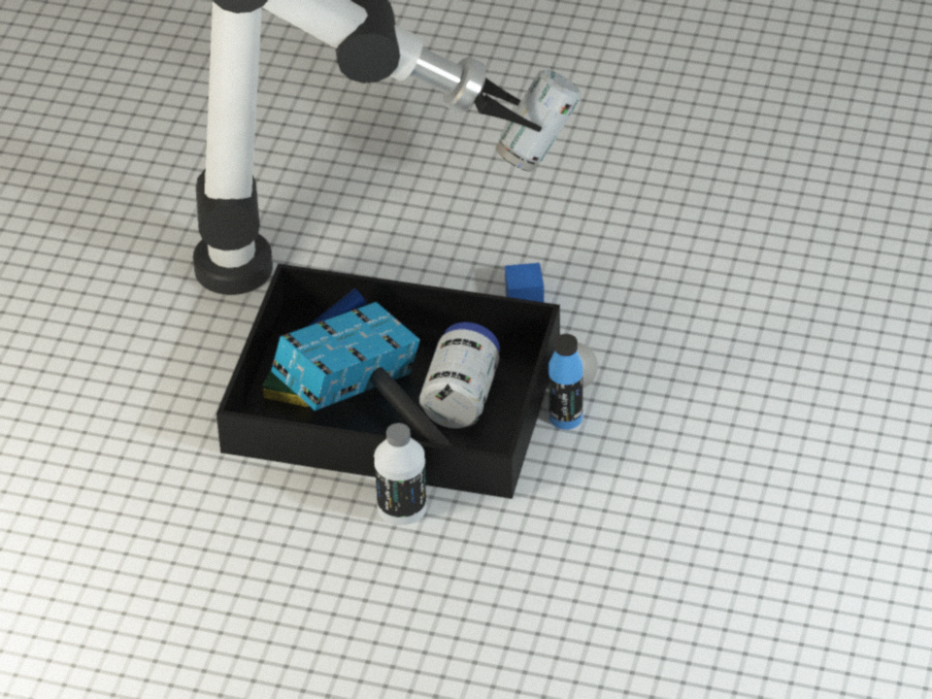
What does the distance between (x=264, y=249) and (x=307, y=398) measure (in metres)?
0.333

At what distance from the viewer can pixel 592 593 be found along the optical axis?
397.2 centimetres

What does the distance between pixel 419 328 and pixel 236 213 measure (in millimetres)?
300

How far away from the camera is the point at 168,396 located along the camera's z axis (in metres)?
4.244

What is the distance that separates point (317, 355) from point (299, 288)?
0.717ft

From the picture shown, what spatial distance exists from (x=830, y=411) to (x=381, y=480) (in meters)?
0.632

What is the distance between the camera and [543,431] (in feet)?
13.720

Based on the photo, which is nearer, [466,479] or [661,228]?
[466,479]

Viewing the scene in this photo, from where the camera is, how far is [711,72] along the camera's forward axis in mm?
4721

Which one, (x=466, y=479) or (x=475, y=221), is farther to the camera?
(x=475, y=221)

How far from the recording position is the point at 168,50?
4786 mm

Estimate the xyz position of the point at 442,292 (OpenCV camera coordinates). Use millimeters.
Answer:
(-33, -78, 4277)

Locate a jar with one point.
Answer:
(544, 112)

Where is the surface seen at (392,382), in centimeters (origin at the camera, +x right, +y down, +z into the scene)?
(-9.8, 4.4, 418.0)

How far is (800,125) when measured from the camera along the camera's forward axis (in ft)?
15.181

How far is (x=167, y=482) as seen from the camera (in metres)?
4.128

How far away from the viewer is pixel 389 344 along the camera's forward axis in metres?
4.201

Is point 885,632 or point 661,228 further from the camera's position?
point 661,228
